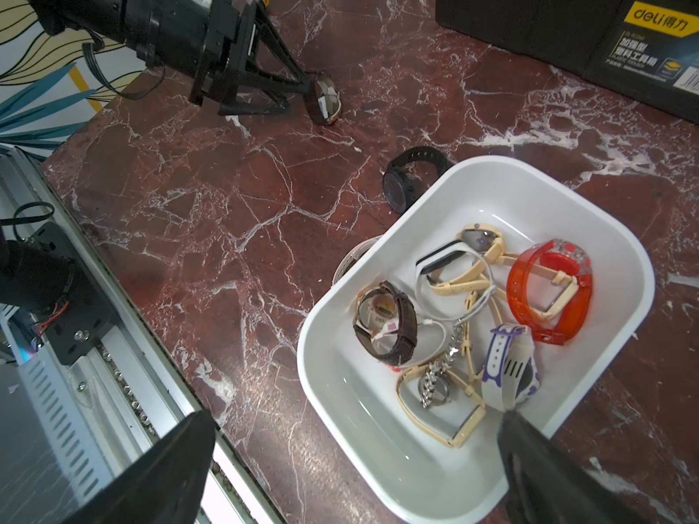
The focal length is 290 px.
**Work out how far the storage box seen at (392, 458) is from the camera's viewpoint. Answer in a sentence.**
I'd estimate 229 millimetres.

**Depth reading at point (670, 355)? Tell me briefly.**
Depth: 235 millimetres.

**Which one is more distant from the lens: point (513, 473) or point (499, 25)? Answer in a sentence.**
It would be point (499, 25).

